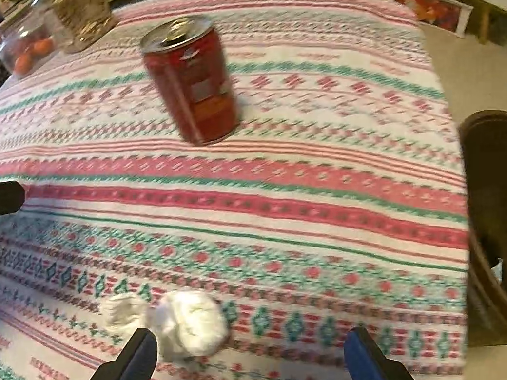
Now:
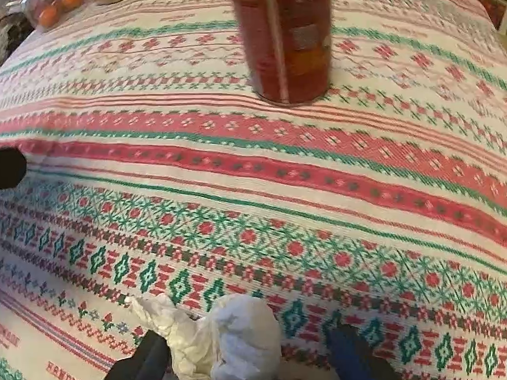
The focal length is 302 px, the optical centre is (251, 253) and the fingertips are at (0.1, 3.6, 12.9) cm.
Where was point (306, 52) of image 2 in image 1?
[204, 103]
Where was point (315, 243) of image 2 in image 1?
[216, 252]
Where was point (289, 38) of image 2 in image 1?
[190, 94]
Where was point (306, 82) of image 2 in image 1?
[212, 124]
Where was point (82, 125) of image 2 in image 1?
[52, 170]
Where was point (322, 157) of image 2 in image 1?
[225, 184]
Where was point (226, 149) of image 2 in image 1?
[155, 185]
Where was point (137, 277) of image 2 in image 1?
[93, 287]
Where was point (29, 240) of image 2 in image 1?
[15, 266]
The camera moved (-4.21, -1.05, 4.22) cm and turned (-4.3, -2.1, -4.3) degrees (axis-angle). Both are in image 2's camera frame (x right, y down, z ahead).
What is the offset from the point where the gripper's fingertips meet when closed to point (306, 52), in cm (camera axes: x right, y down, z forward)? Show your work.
In image 1: (204, 103)
Lens distortion: too large to triangulate
Depth: about 12.4 cm
Right of the camera: about 2.8 cm
Down from the camera: about -10.0 cm
From the fingertips = (right, down, depth) - fingertips = (2.8, -10.0, 12.4) - (0.1, 3.6, 12.9) = (2.7, -13.6, -0.5) cm
Between the fingers? no
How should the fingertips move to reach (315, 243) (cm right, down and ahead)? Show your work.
In image 1: (216, 252)
Lens distortion: small
Corrected for the turn = (216, 252) rotated by (4.3, 2.1, 4.3) degrees = (228, 227)
Disparity in x = 228 - 315 = -87 px
Pixels from centre = 228 - 251 = -23 px
Depth = (focal length * move right - pixels from centre * move ahead) / disparity = (302 * (-4.21) - (-23) * 4.22) / (-87) = (-1271.42 - (-97.06)) / (-87) = -1174.36 / (-87) = 13.5 cm
Right of the camera = (x - centre x) * depth / focal length = (315 - 251) * 13.5 / 302 = 2.9 cm
Down from the camera = (y - centre y) * depth / focal length = (243 - 253) * 13.5 / 302 = -0.4 cm
From the fingertips = (right, down, depth) - fingertips = (2.9, -0.4, 13.5) - (0.1, 3.6, 12.9) = (2.8, -4.0, 0.6) cm
Between the fingers? no
